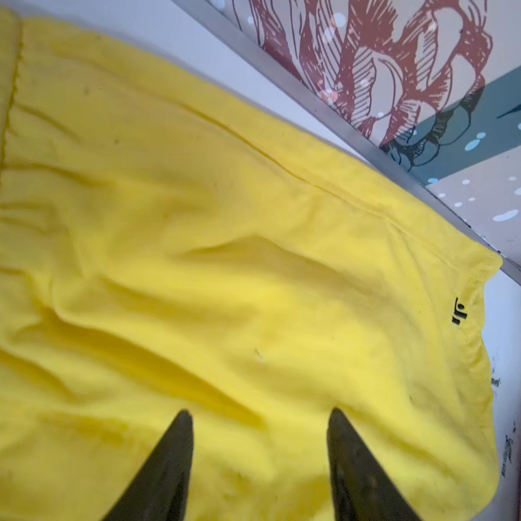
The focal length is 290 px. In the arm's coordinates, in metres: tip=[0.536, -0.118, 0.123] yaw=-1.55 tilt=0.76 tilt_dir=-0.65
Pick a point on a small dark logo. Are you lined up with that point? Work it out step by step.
Small dark logo: pixel (461, 315)
Where the gripper would land if it went straight down: (176, 361)
Error right in the image ≈ 0.327 m
Error up in the image ≈ 0.009 m
Image right, in the arm's axes = (cos(yaw), sin(yaw)) = (cos(-1.55), sin(-1.55)) = (0.021, -1.000)
Image up, in the arm's axes = (-sin(yaw), cos(yaw)) = (1.000, 0.021)
Move = error right × image right + error up × image up = 0.327 × (0.021, -1.000) + 0.009 × (1.000, 0.021) = (0.016, -0.327) m
Target = tip + move = (0.536, -0.118) + (0.016, -0.327) = (0.552, -0.445) m
Length of the move = √(0.016² + (-0.327)²) = 0.327 m
Lined up (within 0.02 m)? 0.327 ≥ 0.02, so no
